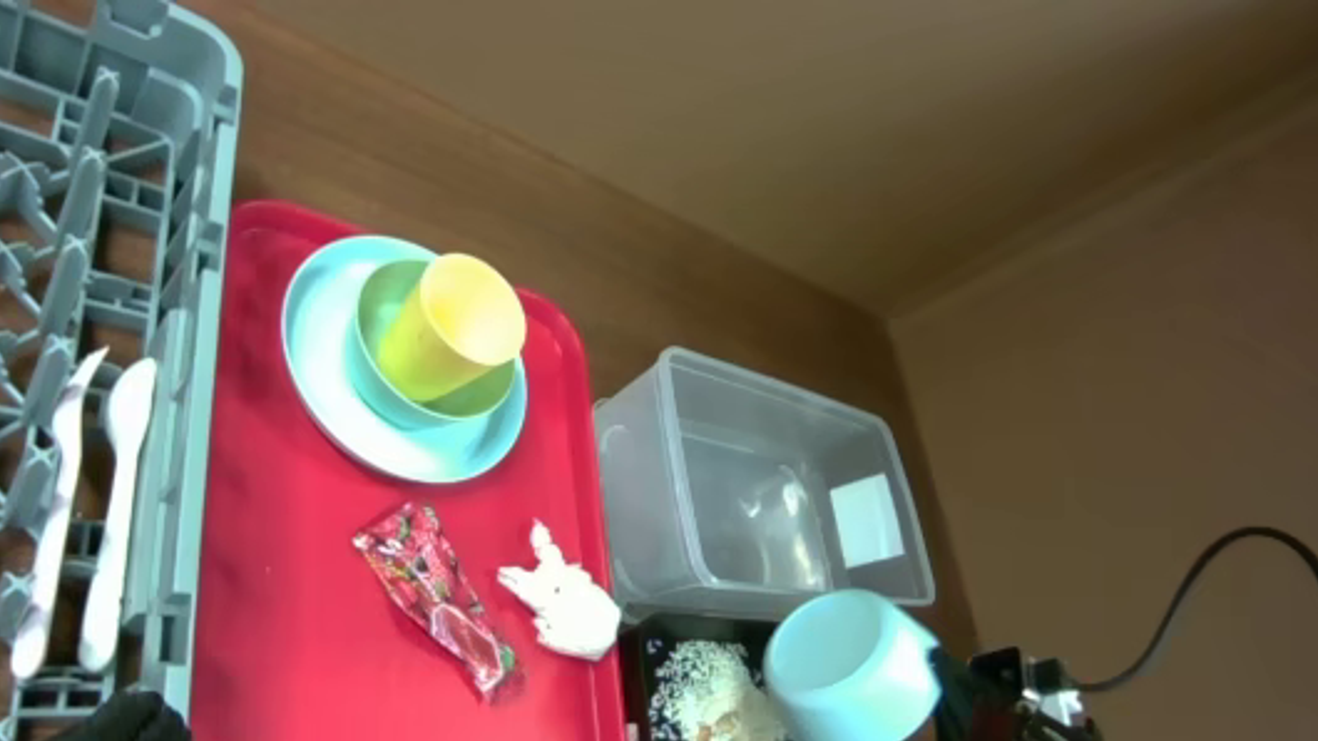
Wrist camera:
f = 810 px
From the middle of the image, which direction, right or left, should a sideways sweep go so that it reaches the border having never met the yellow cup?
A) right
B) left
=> A
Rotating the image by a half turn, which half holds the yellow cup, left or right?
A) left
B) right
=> B
